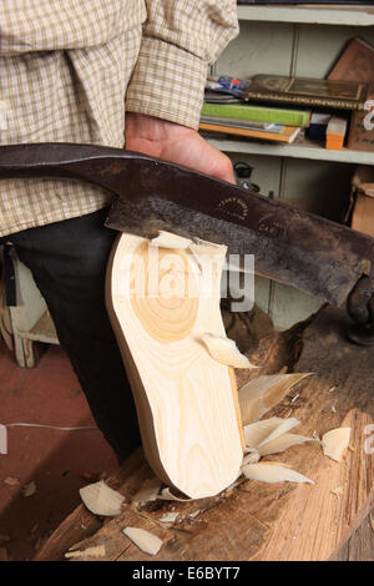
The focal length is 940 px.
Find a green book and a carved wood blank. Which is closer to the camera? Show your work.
Green book: pixel (258, 114), depth ≈ 158.4 cm
Carved wood blank: pixel (177, 362), depth ≈ 106.4 cm
Comparison: 106.4 < 158.4
Closer to the camera: carved wood blank
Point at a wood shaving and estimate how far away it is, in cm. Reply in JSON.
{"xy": [273, 474], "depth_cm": 105.8}
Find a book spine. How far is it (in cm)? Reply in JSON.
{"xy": [304, 100], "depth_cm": 155.9}
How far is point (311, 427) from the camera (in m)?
1.124
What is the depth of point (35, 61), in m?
0.993
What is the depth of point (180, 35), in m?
1.095
